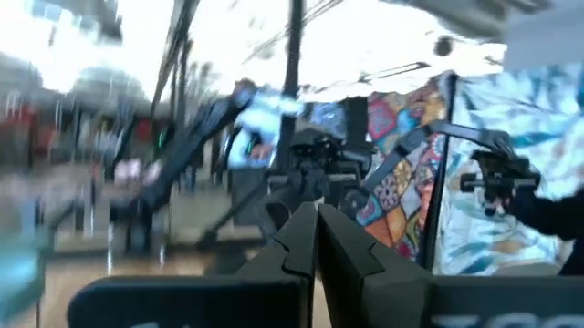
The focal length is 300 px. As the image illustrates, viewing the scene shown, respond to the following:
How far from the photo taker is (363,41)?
3771 millimetres

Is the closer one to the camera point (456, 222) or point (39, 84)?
point (456, 222)

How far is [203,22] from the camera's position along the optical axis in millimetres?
3791

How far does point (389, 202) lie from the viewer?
296.4cm

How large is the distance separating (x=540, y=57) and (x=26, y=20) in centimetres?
511.7

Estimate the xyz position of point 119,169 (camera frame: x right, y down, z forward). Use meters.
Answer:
(-1.116, 0.021, 1.876)

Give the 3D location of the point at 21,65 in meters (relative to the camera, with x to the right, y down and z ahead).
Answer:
(-2.945, -1.099, 3.166)

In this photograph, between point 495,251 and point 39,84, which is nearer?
point 495,251

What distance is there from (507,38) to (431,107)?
1425 millimetres

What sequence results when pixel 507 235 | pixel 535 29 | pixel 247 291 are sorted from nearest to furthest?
pixel 247 291
pixel 507 235
pixel 535 29

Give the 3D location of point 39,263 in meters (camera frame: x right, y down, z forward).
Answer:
(-0.204, 0.078, 0.234)

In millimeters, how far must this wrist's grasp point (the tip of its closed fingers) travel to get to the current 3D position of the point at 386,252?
43

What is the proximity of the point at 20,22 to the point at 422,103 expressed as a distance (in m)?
4.13

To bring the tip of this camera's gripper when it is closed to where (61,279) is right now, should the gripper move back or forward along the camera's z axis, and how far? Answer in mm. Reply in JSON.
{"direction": "forward", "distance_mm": 453}

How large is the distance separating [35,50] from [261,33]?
2.55m

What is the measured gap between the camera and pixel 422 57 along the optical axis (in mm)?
3694

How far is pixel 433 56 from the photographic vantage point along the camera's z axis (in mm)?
3664

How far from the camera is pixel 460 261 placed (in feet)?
7.10

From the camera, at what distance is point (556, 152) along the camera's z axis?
1.75 m

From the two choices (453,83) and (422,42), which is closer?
(453,83)

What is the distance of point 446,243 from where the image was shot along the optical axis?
224.3cm

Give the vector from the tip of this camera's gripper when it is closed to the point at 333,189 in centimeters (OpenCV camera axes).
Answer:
(6.3, 2.4, 43.8)

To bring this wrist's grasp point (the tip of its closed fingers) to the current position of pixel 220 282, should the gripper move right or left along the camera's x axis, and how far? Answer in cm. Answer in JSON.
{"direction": "left", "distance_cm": 1.9}

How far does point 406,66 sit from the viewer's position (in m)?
3.72

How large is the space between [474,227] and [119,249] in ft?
7.25

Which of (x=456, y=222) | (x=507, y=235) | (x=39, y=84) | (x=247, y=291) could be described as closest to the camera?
(x=247, y=291)

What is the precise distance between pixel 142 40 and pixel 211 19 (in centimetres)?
90.6
